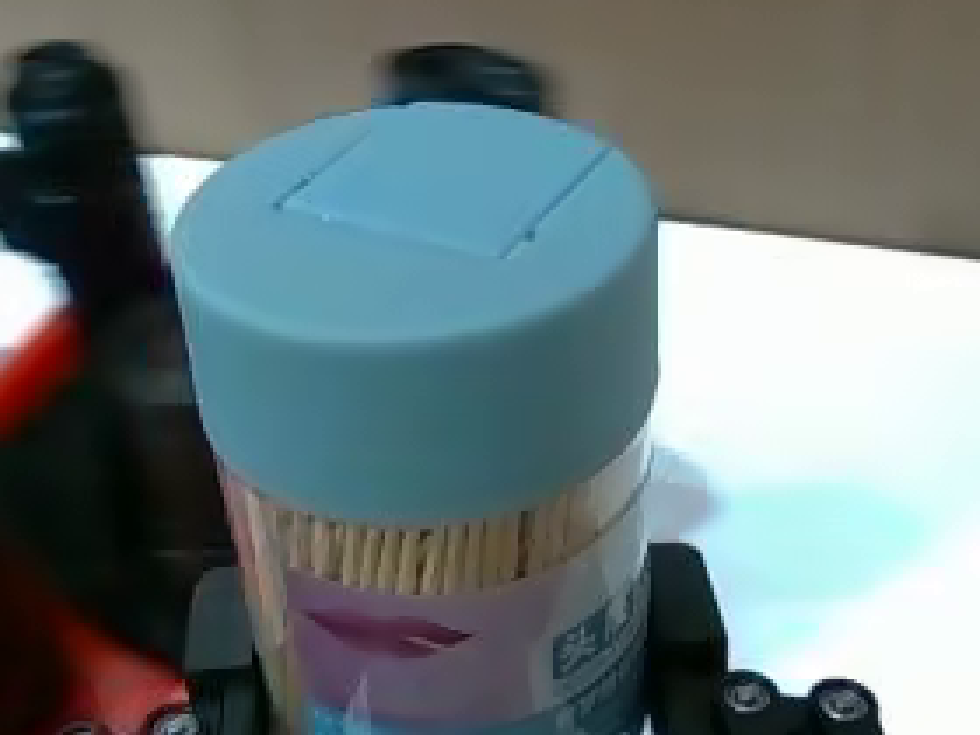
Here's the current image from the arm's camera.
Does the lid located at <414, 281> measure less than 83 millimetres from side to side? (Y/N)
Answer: Y
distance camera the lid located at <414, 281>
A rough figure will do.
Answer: 4 inches
